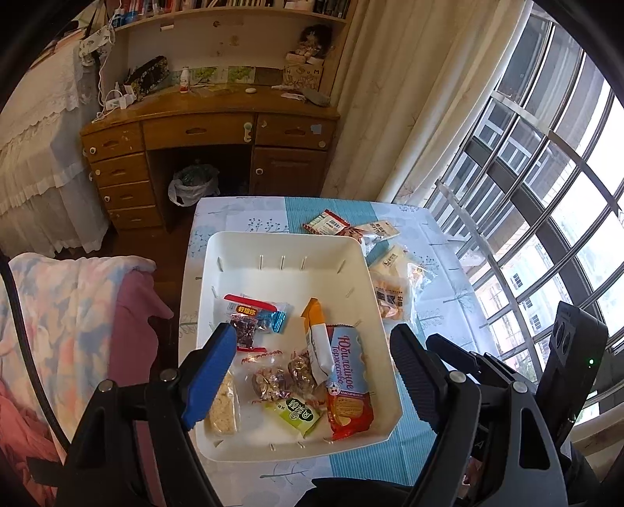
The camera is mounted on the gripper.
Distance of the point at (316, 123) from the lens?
88.4 cm
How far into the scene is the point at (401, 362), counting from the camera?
9.7 cm
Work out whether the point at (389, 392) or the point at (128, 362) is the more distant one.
The point at (128, 362)
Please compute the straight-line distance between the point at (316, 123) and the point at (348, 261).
74.1 cm
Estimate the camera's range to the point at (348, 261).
42.6 cm
